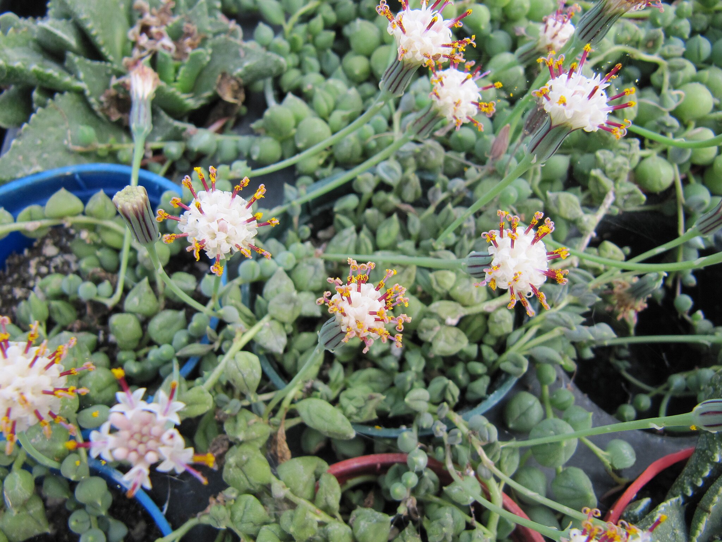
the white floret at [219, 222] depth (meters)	0.08
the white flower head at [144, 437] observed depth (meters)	0.07
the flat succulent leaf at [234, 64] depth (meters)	0.12
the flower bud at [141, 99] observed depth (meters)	0.10
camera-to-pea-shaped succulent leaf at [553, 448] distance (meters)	0.09
